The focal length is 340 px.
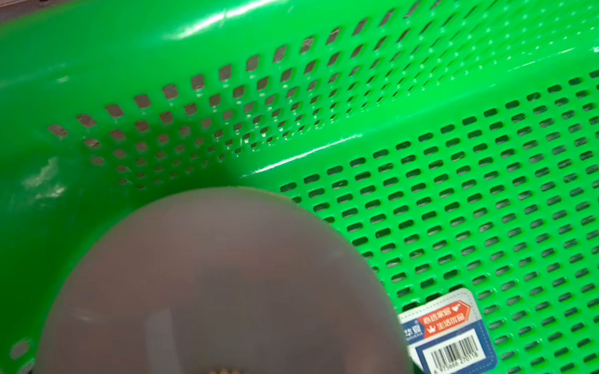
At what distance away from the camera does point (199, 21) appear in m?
0.067

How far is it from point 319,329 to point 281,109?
7.5cm

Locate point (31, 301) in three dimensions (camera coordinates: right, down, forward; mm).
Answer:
(-87, 36, 98)

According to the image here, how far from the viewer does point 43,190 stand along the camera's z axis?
8.4cm

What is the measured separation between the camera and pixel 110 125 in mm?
79

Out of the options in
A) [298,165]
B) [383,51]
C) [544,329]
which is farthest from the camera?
[544,329]

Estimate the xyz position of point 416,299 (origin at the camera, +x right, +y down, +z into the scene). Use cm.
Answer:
(5.0, 4.7, 17.5)

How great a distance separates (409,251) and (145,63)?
0.478 feet

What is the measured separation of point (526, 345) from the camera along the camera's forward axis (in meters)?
0.192

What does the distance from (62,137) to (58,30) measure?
0.027 m

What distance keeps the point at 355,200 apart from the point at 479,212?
6.1 cm

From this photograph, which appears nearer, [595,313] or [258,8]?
[258,8]

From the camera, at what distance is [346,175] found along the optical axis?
0.170 metres

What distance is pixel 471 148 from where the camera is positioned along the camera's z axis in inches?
7.33

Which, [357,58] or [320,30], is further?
[357,58]

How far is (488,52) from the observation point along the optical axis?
157 millimetres

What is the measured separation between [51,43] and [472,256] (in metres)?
0.187

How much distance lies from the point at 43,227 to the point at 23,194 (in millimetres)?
17

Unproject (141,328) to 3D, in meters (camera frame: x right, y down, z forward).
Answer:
(-0.029, 0.024, 0.059)

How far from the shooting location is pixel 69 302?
0.059m

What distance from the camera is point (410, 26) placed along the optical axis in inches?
3.99

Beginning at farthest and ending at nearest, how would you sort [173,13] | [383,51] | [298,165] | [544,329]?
[544,329], [298,165], [383,51], [173,13]

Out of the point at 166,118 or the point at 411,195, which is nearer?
the point at 166,118
